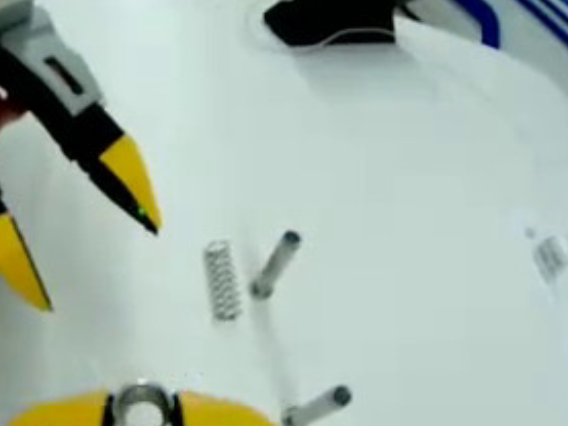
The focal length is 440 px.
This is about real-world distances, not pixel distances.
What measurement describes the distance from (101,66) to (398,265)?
0.328 metres

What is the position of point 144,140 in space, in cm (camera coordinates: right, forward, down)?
(-11.1, 33.2, -5.9)

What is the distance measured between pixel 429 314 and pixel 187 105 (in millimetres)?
274

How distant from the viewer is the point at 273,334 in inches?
10.45

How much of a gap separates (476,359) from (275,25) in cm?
43.8

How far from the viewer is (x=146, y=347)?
0.757ft

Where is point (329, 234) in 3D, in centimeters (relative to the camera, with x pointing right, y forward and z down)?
(3.5, 33.4, 1.6)

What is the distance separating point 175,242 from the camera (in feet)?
0.924

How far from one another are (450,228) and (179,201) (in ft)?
0.827

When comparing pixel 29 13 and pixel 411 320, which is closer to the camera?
pixel 29 13

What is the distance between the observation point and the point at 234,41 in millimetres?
481

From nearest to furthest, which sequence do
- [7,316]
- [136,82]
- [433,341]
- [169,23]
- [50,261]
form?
1. [7,316]
2. [50,261]
3. [433,341]
4. [136,82]
5. [169,23]

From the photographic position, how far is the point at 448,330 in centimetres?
31.6

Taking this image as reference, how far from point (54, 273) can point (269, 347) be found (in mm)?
141

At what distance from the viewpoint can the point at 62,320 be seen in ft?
0.722

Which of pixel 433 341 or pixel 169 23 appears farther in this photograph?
pixel 169 23

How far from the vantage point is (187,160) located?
0.333m

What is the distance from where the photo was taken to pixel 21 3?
151 mm

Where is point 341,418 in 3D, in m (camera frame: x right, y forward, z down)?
(0.043, 0.245, 0.124)

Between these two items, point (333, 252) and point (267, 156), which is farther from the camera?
point (267, 156)

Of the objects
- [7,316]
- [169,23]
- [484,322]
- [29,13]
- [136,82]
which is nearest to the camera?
[29,13]

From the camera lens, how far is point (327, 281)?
30.5 centimetres

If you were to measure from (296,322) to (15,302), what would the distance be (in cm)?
17.6
